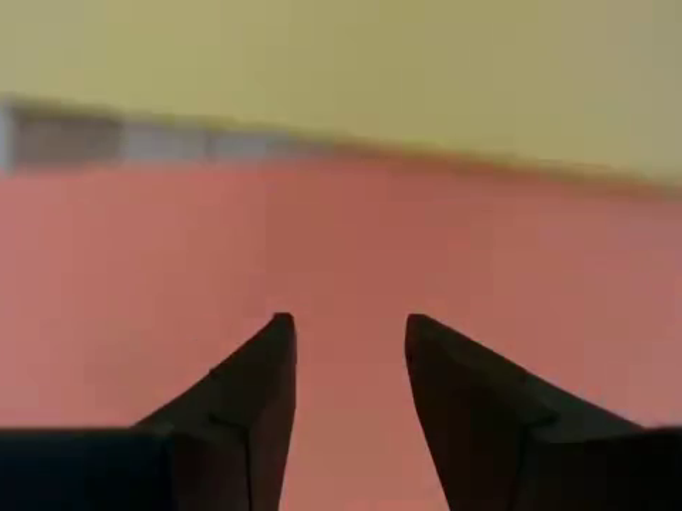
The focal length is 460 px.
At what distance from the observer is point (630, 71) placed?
13.5 cm

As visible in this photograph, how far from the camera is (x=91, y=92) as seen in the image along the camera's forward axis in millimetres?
126

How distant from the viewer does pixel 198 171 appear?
0.433 feet

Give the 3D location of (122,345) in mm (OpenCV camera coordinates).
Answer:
(-68, 28, 139)

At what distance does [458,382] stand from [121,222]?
106 mm

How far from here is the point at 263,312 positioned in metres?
0.141

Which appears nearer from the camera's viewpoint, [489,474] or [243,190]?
[489,474]

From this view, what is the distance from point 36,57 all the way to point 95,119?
0.075 ft

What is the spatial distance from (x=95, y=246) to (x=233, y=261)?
0.136ft

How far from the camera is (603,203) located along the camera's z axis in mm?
142

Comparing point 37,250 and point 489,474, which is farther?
point 37,250

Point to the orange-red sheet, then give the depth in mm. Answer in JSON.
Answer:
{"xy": [282, 271], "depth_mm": 139}

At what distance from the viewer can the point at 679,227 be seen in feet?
0.476

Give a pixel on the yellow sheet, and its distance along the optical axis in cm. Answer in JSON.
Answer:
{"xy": [327, 70], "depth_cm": 13.0}

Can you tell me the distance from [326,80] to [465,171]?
4.8cm

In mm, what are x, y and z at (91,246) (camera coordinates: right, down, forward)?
(-75, -3, 133)

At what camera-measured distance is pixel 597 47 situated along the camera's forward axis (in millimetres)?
134

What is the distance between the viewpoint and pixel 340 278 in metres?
0.140
